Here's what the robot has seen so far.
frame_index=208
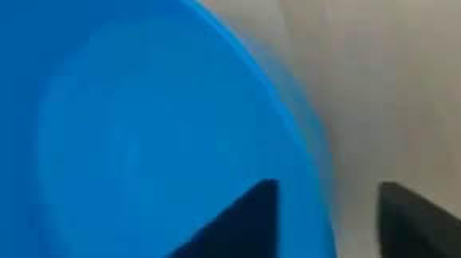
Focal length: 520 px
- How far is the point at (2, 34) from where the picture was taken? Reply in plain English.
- The camera sees the point at (2, 34) at a depth of 14 centimetres.
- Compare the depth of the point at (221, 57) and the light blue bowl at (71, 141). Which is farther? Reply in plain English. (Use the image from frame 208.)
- Out of the point at (221, 57) and the light blue bowl at (71, 141), the one further from the camera is the light blue bowl at (71, 141).
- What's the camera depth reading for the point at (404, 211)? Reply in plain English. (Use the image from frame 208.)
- The picture puts the point at (404, 211) at a depth of 9 centimetres.
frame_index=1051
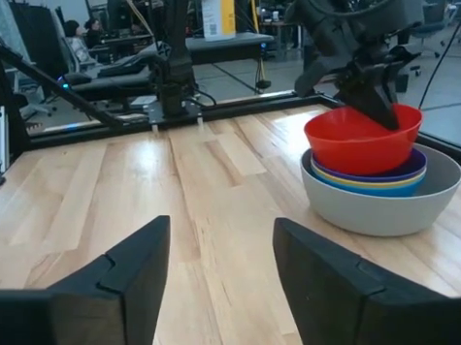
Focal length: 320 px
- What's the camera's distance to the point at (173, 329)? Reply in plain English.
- From the look of it, the point at (173, 329) is 26 centimetres from the camera.
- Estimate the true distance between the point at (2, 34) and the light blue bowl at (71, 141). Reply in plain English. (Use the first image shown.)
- A straight line from the point at (2, 34) to the light blue bowl at (71, 141) would be 4 centimetres long.
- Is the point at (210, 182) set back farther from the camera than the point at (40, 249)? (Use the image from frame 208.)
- No
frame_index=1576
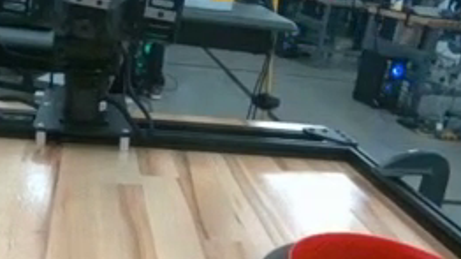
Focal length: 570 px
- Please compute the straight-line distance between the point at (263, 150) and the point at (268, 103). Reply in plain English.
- In the real scene, the point at (263, 150) and the point at (268, 103) are separated by 61 centimetres, point to point.
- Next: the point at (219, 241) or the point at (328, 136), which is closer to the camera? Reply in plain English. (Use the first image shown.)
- Looking at the point at (219, 241) and the point at (328, 136), the camera sits closer to the point at (219, 241).
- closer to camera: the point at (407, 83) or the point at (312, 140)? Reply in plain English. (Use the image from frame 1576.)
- Between the point at (407, 83) and the point at (312, 140), the one more in the foreground is the point at (312, 140).
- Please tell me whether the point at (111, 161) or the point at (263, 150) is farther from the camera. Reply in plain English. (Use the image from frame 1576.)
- Between the point at (111, 161) and the point at (263, 150), the more distant from the lens is the point at (263, 150).
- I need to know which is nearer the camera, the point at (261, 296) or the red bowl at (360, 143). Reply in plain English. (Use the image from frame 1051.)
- Between the red bowl at (360, 143) and the point at (261, 296), the nearer to the camera turns out to be the point at (261, 296).
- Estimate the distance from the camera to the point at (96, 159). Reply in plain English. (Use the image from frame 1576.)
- The point at (96, 159) has a depth from the camera of 69 centimetres.
